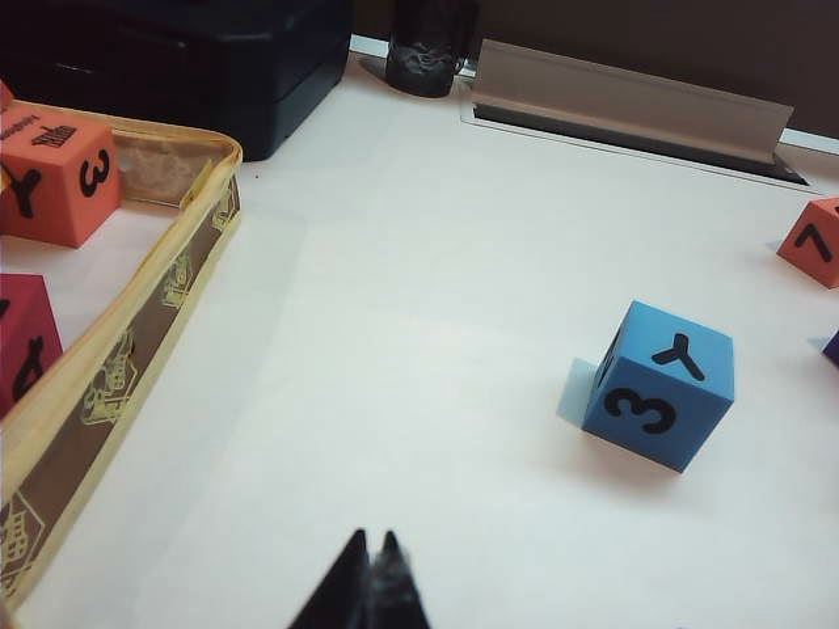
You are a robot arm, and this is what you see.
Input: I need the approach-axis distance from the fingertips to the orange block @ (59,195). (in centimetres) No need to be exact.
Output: 23 cm.
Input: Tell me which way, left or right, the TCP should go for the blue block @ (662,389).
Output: Right.
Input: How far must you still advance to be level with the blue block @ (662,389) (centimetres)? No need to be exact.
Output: 15 cm.
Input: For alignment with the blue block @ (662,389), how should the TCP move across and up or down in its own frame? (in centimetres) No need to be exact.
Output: Right: 11 cm, down: 8 cm.
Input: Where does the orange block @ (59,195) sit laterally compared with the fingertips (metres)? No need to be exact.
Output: Left: 0.18 m.
